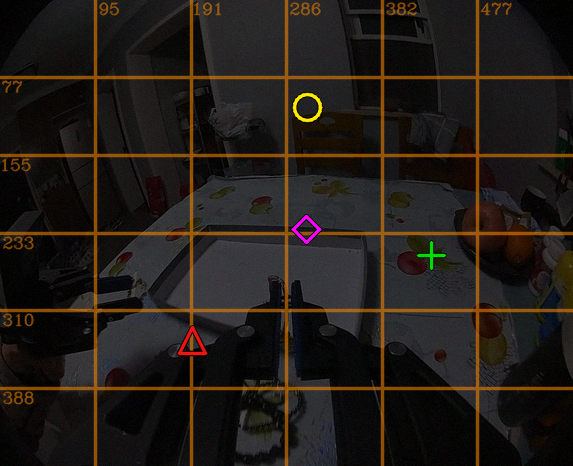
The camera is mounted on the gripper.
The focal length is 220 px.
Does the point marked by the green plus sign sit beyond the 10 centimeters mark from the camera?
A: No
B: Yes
B
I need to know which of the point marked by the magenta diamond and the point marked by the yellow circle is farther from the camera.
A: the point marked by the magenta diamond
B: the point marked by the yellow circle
B
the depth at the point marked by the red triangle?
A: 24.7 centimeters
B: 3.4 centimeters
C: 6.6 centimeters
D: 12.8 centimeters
A
